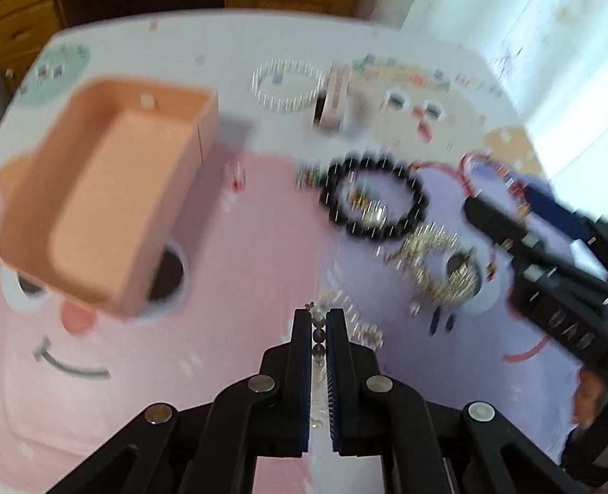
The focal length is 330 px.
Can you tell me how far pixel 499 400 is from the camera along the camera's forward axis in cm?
22.1

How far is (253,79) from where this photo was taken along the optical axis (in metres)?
0.296

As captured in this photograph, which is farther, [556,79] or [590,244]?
[556,79]

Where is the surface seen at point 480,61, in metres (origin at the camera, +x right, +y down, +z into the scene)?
(0.274, -0.288, 0.400)

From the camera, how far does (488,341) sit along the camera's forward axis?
0.239m

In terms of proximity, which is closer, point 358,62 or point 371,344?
point 371,344

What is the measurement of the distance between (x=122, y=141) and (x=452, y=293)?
0.311 metres

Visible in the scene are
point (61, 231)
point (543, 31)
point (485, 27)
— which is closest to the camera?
point (61, 231)

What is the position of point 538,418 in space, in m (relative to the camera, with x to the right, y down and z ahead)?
(0.217, 0.163, 0.218)

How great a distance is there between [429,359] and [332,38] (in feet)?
1.208

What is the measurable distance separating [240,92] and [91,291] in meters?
0.221

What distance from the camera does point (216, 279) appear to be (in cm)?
22.5

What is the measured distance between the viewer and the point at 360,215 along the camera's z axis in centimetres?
26.0

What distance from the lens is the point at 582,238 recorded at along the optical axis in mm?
153

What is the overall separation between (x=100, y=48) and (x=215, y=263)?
1.054 feet

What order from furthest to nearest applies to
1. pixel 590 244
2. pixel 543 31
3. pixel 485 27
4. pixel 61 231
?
pixel 485 27 → pixel 543 31 → pixel 61 231 → pixel 590 244

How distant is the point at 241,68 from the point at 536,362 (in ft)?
1.356

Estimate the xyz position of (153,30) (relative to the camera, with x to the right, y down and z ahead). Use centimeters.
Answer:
(-19.0, -26.6, 31.2)

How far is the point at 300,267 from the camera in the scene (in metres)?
0.238

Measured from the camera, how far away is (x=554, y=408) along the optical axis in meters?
0.223

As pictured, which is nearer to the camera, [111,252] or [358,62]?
[111,252]

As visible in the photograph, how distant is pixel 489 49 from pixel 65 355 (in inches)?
25.51

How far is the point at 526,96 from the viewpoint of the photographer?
13.46 inches
